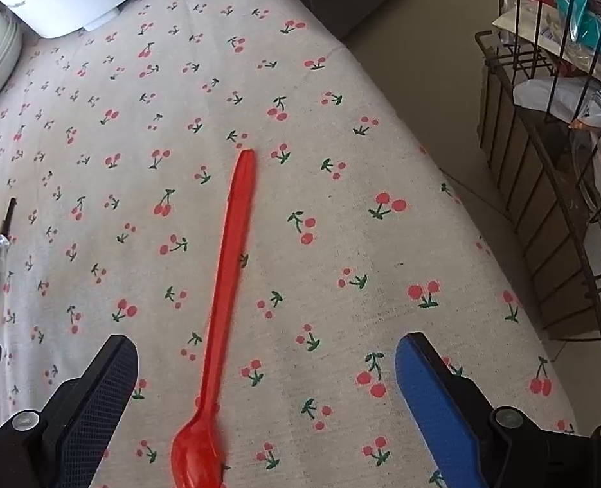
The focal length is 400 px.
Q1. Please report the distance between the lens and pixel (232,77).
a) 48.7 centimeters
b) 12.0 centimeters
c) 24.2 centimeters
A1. c)

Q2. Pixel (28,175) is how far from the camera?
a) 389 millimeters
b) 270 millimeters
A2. b)

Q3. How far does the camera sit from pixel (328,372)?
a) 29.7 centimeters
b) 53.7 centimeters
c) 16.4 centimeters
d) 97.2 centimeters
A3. c)

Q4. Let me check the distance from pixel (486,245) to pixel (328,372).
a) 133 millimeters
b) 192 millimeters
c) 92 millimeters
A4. c)

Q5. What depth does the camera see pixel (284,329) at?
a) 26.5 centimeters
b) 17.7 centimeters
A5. b)

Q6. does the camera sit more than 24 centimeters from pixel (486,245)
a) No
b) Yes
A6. a)

